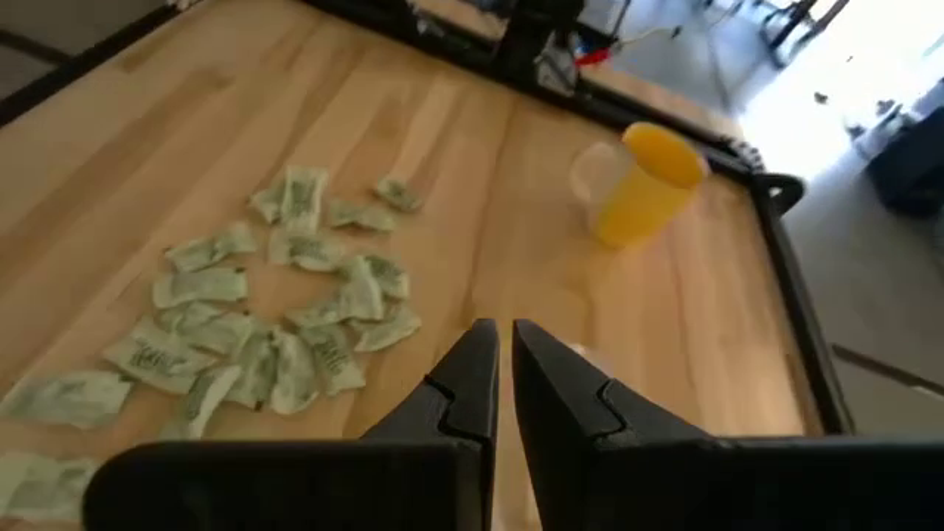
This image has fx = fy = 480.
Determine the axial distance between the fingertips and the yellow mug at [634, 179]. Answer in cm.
Approximately 32 centimeters

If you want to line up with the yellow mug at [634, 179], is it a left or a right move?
Right

